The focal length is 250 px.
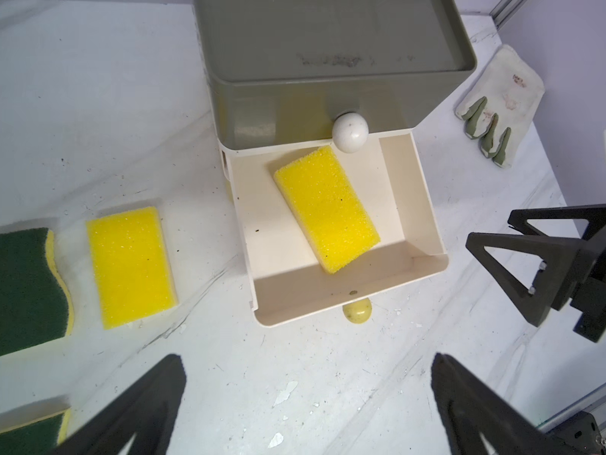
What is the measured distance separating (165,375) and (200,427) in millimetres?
272

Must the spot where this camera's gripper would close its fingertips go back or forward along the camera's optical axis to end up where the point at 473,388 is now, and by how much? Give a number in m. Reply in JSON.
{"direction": "back", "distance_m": 0.022}

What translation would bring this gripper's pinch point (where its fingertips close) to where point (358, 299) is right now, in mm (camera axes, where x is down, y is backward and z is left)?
(12, -134, -47)

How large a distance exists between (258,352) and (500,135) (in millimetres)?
558

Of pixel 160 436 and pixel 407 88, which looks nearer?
pixel 160 436

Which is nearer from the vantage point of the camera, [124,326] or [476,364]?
[124,326]

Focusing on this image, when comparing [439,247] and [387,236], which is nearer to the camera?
[439,247]

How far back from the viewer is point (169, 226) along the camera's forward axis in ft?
1.07

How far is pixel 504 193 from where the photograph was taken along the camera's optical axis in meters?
0.46

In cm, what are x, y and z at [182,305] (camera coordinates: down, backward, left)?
(8.7, -31.2, 14.3)

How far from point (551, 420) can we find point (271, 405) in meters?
0.44

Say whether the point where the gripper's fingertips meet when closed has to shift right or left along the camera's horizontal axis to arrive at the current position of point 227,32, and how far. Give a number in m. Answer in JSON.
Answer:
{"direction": "left", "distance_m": 0.049}

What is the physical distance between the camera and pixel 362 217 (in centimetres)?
27.9

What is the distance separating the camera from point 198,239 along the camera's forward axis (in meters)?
0.33

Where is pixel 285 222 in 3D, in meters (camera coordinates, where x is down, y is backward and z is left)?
(-0.006, -0.279, 0.019)

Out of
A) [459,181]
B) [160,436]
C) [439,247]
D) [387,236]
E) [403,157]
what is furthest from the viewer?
[459,181]

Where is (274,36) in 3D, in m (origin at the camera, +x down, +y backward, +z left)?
(-0.118, -0.167, 0.019)

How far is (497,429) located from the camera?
6.4 centimetres

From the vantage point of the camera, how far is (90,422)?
67 mm

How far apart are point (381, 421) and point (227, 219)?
32.0 centimetres

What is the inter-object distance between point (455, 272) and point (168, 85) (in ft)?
1.66

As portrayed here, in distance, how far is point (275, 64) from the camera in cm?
16.2

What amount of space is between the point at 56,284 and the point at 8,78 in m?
0.25

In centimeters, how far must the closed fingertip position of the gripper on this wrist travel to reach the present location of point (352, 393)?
28.9

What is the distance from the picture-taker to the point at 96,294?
29.6 cm

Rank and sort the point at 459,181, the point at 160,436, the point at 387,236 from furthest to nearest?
the point at 459,181 → the point at 387,236 → the point at 160,436

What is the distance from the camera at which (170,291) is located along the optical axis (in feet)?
0.97
